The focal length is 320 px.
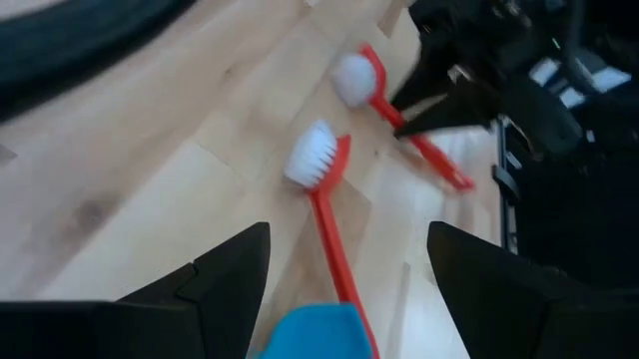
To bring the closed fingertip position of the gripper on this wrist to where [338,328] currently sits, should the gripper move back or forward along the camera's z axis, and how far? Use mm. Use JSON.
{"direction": "forward", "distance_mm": 42}

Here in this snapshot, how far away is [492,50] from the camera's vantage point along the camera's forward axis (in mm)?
232

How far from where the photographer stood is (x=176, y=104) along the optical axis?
0.609ft

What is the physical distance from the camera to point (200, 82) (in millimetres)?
201

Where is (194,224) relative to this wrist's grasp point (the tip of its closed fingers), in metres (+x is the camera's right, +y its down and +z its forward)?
(-0.076, 0.003, 0.057)

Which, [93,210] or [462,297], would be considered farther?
[93,210]

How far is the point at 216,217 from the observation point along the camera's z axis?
17.5 centimetres

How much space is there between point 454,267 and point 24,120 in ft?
0.591

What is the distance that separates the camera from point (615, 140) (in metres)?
0.601

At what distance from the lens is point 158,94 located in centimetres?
18.1

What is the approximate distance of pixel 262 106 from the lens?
0.224 m

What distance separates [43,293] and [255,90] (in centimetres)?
16.1

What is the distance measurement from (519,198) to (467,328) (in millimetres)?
412

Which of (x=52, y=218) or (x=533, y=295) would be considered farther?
(x=52, y=218)

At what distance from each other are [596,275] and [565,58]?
83.95 inches

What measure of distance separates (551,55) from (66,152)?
292 mm

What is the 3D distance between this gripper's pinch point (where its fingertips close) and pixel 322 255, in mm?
104

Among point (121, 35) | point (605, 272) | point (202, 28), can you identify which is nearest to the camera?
point (121, 35)

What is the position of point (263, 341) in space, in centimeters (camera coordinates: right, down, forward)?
(-3.0, 8.2, 16.7)

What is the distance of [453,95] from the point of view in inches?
10.03

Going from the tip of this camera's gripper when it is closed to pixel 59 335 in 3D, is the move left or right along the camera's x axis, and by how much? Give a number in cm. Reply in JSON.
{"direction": "left", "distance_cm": 4.0}

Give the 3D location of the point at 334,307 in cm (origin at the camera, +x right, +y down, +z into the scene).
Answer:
(0.6, 6.1, 15.7)

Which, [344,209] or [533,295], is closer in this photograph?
[533,295]

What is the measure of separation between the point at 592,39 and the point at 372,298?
0.221m

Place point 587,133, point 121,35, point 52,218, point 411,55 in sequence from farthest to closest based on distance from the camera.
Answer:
1. point 587,133
2. point 411,55
3. point 121,35
4. point 52,218

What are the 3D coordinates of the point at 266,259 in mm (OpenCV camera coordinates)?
(-17, 24, 101)

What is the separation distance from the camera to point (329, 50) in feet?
0.987
